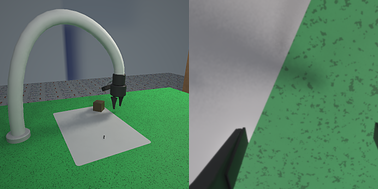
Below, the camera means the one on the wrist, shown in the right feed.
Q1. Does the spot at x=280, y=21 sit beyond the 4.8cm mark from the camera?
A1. Yes

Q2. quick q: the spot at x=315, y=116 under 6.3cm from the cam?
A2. No

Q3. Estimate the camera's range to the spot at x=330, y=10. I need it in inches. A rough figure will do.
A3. 4in.

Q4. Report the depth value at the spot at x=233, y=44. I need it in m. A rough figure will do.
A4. Its depth is about 0.12m.

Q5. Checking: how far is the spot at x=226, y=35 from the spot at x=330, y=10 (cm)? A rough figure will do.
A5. 5cm or so.

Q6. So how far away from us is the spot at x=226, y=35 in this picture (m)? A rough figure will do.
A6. Its depth is about 0.12m.

